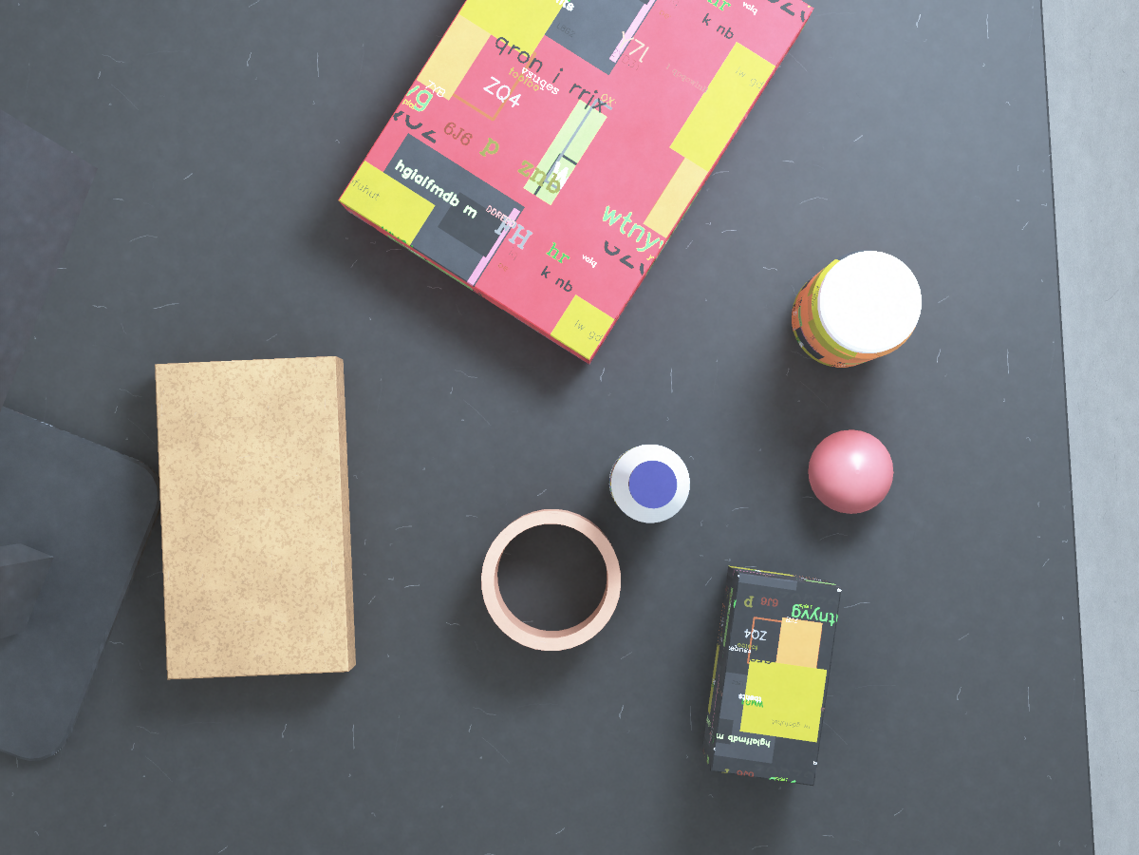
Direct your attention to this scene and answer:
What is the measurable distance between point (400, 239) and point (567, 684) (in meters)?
0.325

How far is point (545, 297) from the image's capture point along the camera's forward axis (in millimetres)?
1137

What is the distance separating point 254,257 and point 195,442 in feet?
0.454

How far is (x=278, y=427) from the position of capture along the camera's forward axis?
1150 millimetres

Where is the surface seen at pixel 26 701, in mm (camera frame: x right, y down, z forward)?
(-373, 188, 1177)

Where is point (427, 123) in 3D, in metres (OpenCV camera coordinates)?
(-0.094, -0.202, 1.140)

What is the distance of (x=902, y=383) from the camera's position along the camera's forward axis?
118.8 cm

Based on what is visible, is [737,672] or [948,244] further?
[948,244]

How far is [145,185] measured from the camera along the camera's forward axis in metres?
1.193

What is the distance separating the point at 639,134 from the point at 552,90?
6.4cm

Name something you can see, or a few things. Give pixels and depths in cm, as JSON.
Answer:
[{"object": "jar", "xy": [856, 309], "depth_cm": 106.1}]

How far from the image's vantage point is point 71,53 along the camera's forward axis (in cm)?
119.6

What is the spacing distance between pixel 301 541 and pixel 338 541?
0.081 ft

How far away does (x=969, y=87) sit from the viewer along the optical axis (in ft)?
3.910

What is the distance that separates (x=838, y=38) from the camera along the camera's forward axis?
1.193m

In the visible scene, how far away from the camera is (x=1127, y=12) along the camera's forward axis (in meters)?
1.482
